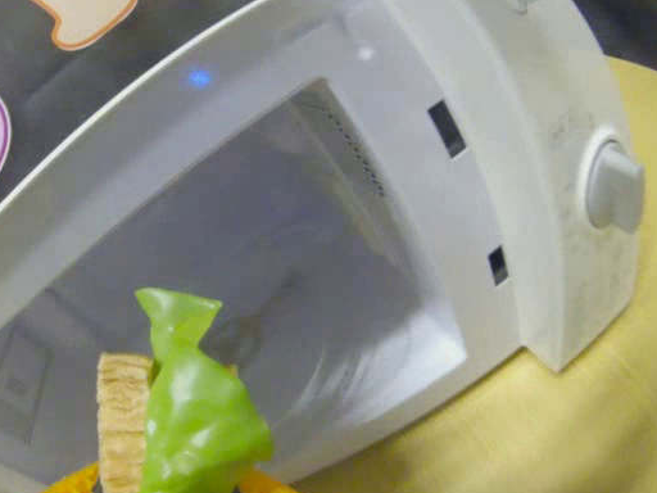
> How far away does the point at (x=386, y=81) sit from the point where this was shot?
0.125 meters
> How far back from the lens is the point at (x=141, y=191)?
0.108 meters
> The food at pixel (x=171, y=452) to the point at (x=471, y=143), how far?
0.151 meters
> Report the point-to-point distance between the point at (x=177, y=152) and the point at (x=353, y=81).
0.060 meters
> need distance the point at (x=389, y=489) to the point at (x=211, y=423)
0.179 meters
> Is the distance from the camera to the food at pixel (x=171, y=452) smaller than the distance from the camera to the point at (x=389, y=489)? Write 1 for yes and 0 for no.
1
